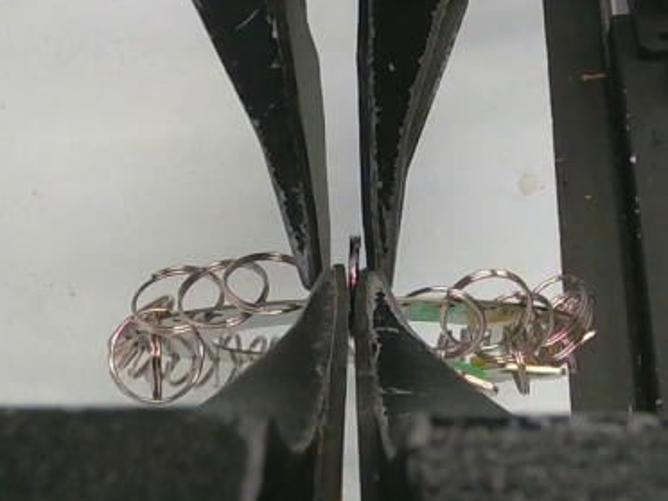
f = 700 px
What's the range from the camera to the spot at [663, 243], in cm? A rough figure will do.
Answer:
roughly 37 cm
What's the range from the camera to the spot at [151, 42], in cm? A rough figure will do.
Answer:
roughly 48 cm
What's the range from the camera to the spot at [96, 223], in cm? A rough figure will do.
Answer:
roughly 44 cm
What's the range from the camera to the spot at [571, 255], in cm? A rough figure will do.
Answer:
roughly 38 cm
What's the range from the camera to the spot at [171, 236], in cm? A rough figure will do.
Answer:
roughly 43 cm
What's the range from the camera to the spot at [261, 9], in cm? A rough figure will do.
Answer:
roughly 12 cm
